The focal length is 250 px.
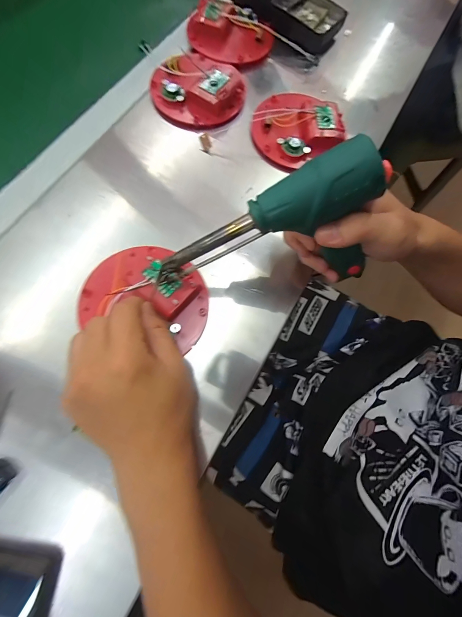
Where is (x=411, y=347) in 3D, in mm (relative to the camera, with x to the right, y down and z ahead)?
(243, 52, 341)

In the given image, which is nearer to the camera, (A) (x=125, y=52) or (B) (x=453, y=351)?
(B) (x=453, y=351)

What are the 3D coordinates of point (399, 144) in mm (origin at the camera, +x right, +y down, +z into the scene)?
(487, -471, 730)

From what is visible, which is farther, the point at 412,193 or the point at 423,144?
the point at 412,193

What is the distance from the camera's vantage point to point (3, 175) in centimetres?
63.6

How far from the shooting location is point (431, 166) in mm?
925

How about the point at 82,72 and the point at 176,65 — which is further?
the point at 82,72

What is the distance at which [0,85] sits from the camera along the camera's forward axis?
0.541 meters

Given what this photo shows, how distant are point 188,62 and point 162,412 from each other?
43.8 centimetres

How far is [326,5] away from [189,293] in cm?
47.9

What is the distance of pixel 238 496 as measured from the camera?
0.332 m

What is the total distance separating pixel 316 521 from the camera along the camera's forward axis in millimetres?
275

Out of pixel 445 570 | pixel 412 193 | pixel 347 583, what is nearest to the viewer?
pixel 445 570

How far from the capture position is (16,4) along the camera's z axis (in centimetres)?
45.7

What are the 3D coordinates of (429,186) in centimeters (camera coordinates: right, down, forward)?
(82.3, -50.5, 105.2)

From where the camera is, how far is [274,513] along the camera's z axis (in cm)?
31.9

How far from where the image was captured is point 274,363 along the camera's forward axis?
1.379 ft

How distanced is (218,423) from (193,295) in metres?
0.185

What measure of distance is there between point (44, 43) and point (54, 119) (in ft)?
0.459

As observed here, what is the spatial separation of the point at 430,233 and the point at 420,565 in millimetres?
285

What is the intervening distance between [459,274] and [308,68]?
36.3 cm

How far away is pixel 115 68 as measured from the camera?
555mm

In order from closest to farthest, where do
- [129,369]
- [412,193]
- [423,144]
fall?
[129,369], [423,144], [412,193]
